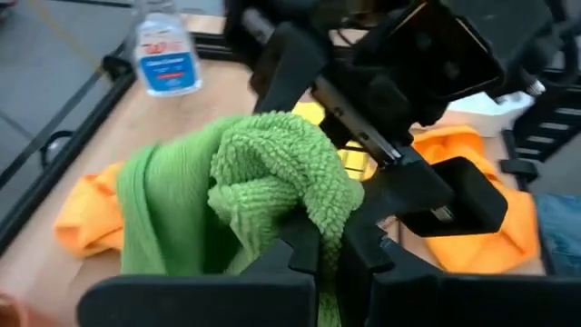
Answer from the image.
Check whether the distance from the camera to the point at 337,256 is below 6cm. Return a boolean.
False
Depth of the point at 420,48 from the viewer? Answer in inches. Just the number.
5.4
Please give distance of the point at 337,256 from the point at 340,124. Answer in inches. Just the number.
4.3
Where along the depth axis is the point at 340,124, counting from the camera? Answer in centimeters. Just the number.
17.6
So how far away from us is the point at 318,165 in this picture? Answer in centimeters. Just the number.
9.1
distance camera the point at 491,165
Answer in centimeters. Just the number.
44.9
